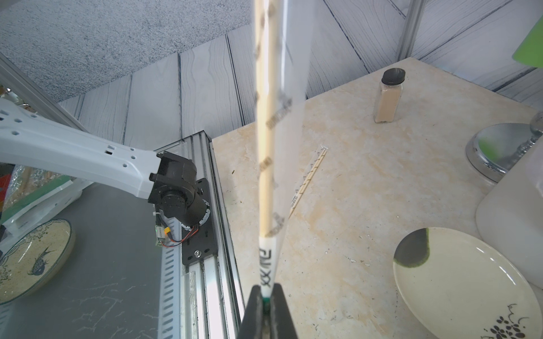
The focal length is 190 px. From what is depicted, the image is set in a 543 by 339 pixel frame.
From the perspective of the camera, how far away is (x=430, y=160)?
0.380 metres

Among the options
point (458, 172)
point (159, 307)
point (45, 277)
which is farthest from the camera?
point (45, 277)

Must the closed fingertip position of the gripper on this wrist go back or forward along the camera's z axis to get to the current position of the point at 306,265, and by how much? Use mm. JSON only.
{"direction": "forward", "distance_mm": 224}

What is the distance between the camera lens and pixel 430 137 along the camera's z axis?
412 millimetres

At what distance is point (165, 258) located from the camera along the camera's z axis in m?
0.378

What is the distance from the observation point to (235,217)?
1.326 ft

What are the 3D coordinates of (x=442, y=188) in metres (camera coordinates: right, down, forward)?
(0.316, 0.013, 0.345)

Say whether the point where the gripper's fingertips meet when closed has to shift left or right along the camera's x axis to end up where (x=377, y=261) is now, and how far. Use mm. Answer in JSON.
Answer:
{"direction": "right", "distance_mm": 173}

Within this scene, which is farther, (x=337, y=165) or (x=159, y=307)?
(x=337, y=165)

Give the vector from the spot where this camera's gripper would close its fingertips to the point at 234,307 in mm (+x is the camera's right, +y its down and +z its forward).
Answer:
(-55, 140, 212)

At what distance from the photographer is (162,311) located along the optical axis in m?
0.324

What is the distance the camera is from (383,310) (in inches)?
10.41

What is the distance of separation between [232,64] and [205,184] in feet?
1.011

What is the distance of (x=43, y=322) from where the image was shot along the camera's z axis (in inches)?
14.11

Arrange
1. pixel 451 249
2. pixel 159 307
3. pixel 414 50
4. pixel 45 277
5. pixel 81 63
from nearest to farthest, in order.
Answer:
pixel 451 249
pixel 159 307
pixel 45 277
pixel 81 63
pixel 414 50

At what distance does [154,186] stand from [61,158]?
11.2 centimetres

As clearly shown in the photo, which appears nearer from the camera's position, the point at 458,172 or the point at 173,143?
the point at 458,172

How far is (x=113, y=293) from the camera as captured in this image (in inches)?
14.18

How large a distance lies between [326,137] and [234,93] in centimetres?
29.4

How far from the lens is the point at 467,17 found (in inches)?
18.51

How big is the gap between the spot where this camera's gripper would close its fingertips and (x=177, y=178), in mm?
268

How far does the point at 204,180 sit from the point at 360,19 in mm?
591

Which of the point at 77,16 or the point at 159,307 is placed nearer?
the point at 159,307

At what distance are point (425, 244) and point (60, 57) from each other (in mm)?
770

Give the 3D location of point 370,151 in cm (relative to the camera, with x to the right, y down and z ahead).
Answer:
(22.8, -6.0, 42.4)

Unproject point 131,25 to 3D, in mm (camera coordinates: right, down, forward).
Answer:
(-287, -306, 401)

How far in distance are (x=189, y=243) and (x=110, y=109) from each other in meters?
0.407
